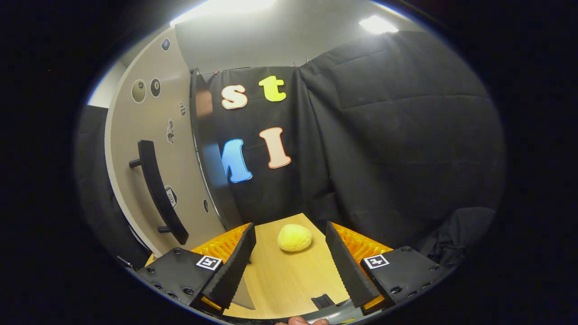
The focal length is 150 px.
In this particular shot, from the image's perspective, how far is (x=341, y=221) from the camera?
37.19 inches

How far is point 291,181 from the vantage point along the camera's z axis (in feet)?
3.34

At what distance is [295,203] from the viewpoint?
1.03m

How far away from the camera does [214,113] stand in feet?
2.73

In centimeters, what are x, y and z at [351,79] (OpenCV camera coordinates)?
(38.7, -61.6, 69.7)

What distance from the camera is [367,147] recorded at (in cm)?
74.5

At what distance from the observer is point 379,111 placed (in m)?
0.63

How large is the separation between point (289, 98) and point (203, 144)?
0.86 m

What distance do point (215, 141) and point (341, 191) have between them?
80.5 centimetres

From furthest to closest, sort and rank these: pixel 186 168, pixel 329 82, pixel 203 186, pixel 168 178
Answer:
1. pixel 329 82
2. pixel 203 186
3. pixel 186 168
4. pixel 168 178

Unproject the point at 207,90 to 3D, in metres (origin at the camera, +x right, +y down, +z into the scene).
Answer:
(-0.393, -0.411, 0.522)

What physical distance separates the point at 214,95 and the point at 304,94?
27.10 inches

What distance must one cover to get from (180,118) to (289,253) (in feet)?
2.39

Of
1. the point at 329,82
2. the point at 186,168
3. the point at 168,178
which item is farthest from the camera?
the point at 329,82

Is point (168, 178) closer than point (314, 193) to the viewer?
Yes

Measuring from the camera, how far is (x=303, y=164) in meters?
1.02

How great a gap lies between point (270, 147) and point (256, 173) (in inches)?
8.61

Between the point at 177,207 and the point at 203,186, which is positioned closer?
the point at 177,207

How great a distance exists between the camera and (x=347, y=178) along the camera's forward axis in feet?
2.82

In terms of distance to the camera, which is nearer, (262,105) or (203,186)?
(203,186)

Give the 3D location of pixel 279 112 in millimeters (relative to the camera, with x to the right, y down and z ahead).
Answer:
(-79, -453, 1003)

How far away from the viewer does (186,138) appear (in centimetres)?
30.5

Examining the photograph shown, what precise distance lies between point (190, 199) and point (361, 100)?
0.93 metres
